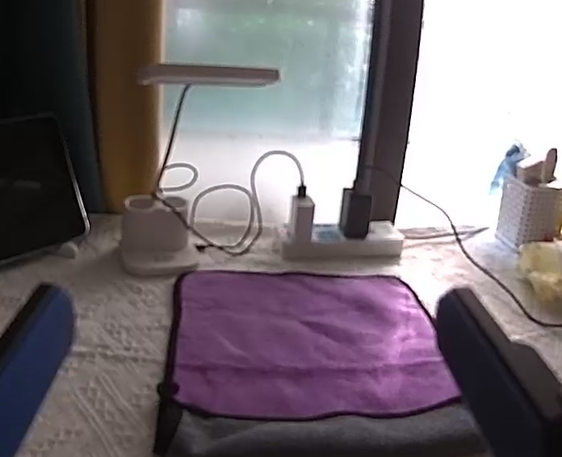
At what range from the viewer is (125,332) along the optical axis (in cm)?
49.2

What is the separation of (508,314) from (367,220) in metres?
0.245

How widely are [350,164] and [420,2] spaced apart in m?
0.324

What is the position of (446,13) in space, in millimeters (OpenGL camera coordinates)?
(306, 378, -797)

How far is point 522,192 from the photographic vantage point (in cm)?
72.4

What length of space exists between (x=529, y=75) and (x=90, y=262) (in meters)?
0.870

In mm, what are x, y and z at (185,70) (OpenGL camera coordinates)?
(-90, 148, -445)

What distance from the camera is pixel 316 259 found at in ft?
2.308

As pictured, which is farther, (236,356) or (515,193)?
(515,193)

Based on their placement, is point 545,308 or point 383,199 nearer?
point 545,308

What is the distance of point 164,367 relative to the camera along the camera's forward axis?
17.76 inches

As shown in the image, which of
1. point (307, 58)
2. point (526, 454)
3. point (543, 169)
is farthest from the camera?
point (307, 58)

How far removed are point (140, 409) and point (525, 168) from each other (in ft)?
2.112

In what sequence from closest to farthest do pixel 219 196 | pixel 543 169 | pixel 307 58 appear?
pixel 543 169 → pixel 307 58 → pixel 219 196

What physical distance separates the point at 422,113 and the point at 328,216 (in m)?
0.265

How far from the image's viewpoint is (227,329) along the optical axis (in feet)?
1.695

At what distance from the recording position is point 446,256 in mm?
734

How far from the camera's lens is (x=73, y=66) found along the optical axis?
23.31 inches

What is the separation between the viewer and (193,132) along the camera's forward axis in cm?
83.6

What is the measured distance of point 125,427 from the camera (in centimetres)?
37.1

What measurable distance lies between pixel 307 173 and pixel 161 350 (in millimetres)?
517

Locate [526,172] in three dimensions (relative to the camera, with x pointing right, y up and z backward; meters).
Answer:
(0.391, 0.078, -0.715)

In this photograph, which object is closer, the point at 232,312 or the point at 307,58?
the point at 232,312
